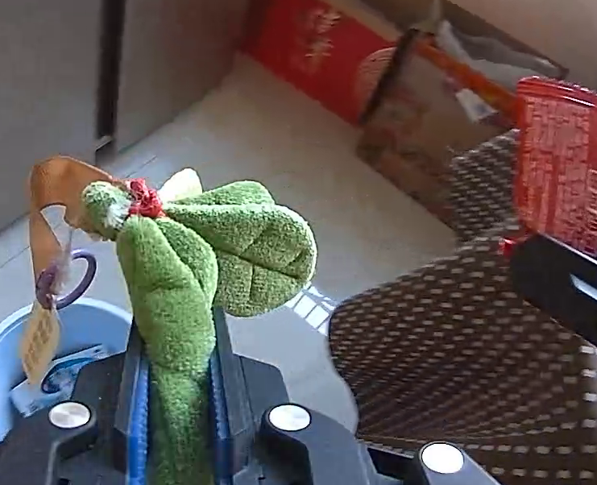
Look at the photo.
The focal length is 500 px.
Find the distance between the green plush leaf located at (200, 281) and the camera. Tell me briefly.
About 4.1 inches from the camera.

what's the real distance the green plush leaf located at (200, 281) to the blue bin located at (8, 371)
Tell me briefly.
Roughly 25.1 inches in a straight line.

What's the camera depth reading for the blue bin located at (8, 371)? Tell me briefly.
Around 23.2 inches.

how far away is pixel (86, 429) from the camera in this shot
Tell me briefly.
Roughly 2.8 inches.

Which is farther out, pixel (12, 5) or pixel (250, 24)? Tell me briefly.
That's pixel (250, 24).

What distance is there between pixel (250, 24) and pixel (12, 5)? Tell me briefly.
~35.3 inches

